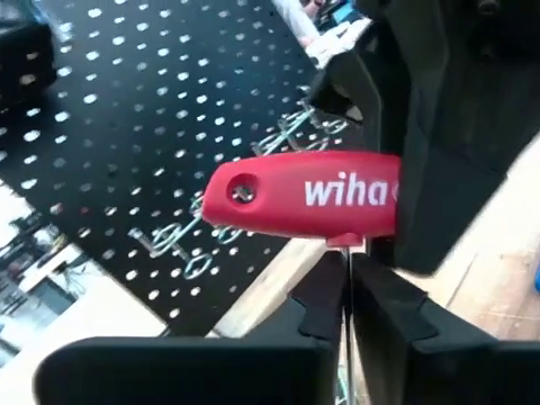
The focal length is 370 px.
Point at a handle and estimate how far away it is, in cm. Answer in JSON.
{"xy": [304, 195], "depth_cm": 10.3}
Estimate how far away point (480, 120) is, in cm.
10.2
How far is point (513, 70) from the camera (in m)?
0.102
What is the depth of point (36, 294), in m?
2.203
